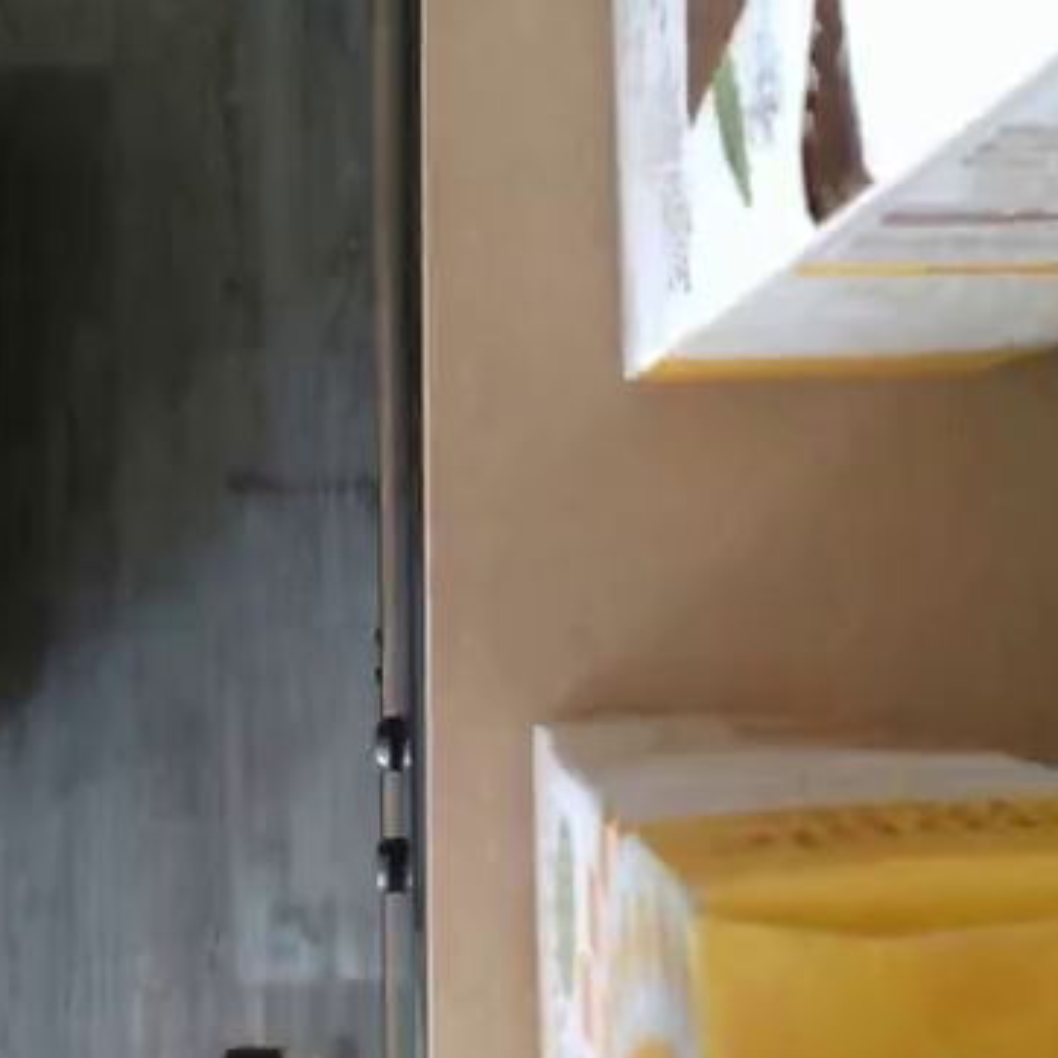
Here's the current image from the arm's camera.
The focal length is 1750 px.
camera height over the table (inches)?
10.0 inches
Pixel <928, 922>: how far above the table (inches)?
5.2 inches
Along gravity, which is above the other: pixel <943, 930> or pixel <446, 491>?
Pixel <943, 930>
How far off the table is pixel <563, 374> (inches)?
0.0 inches
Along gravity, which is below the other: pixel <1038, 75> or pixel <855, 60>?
Pixel <855, 60>
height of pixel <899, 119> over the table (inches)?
5.4 inches
